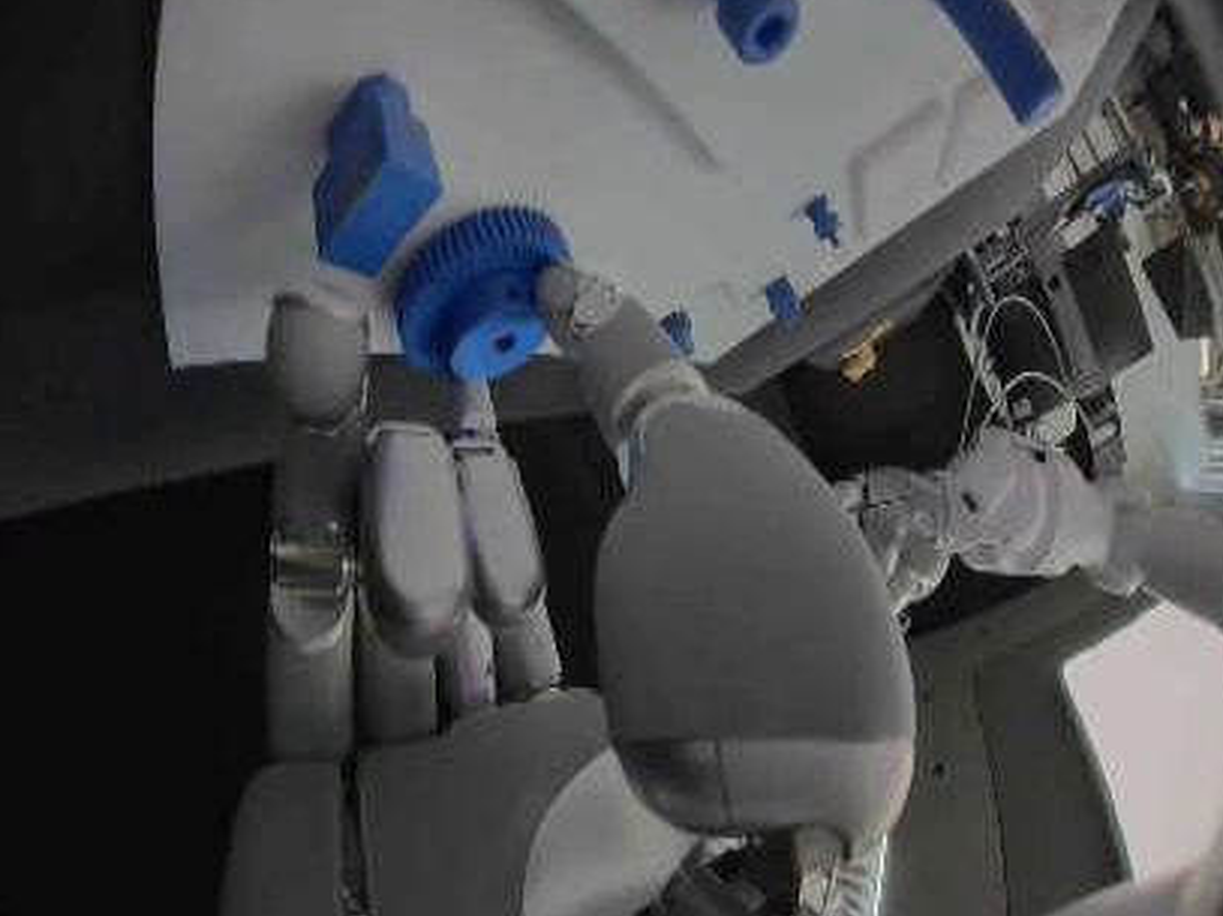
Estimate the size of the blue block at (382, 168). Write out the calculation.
Real size ≈ 3.1 cm
Endpoints: (355, 275), (403, 86)
Size in the image = √((403 - 355)² + (275 - 86)²) = 195 px
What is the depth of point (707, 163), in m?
0.116
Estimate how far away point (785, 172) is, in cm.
13.2
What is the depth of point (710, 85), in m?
0.079
